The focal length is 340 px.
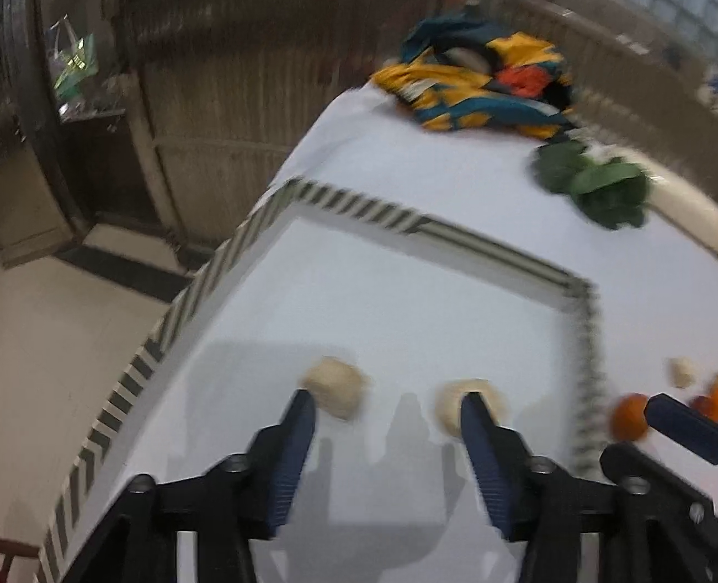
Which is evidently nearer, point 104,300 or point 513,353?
point 513,353

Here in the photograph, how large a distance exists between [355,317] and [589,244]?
243 mm

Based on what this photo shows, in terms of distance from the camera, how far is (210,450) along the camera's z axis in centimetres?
14.8

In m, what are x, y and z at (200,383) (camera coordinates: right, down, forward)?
(-0.089, 0.049, 0.170)

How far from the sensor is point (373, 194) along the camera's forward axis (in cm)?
28.6

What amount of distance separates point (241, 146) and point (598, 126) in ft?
2.611

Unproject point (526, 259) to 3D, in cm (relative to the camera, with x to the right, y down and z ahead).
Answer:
(11.0, -2.3, 20.4)

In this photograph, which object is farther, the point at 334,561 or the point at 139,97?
the point at 139,97

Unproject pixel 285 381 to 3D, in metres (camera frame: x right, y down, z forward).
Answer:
(-0.040, 0.048, 0.176)

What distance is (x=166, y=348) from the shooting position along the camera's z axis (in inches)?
6.32

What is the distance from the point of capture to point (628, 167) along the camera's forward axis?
0.832 ft

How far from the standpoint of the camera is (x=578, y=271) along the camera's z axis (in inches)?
9.73

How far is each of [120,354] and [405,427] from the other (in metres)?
1.225

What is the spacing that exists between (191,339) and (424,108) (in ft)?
1.177

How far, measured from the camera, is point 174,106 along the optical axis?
0.702 meters

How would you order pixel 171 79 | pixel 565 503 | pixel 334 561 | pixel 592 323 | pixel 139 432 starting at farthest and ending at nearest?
1. pixel 171 79
2. pixel 592 323
3. pixel 139 432
4. pixel 334 561
5. pixel 565 503

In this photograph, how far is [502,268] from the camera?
8.52 inches

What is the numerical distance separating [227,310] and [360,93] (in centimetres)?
40.7

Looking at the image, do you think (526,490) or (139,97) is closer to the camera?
(526,490)

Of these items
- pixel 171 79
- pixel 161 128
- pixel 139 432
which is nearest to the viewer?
pixel 139 432

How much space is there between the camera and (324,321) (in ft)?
0.658

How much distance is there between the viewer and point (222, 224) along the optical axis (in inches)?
39.97

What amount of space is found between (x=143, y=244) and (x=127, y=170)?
0.366 m
